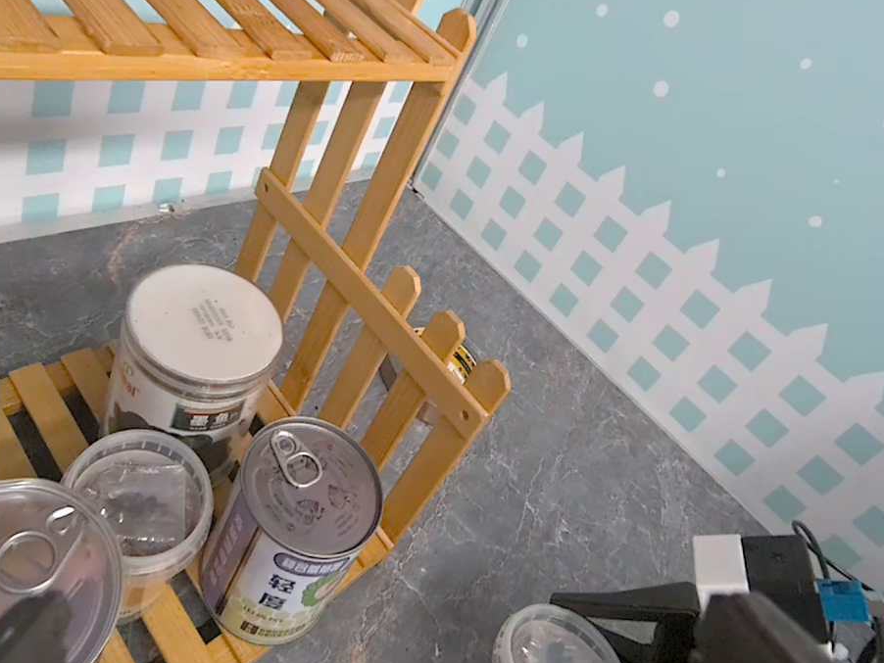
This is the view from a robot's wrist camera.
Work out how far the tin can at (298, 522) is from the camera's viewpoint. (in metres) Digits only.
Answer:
0.309
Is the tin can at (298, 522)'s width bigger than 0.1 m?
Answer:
no
